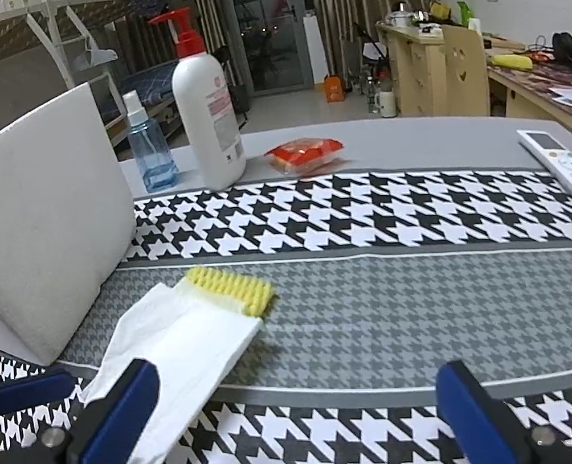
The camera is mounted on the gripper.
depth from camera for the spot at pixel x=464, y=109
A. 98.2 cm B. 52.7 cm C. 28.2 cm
A. 98.2 cm
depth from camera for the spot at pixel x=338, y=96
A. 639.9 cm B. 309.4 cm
B. 309.4 cm
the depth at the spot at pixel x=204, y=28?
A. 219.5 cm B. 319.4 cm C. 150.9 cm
B. 319.4 cm
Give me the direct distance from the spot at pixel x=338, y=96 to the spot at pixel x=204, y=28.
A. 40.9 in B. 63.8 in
B. 63.8 in
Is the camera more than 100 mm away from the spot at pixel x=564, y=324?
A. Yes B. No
A. Yes
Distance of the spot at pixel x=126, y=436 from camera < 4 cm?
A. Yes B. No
B. No
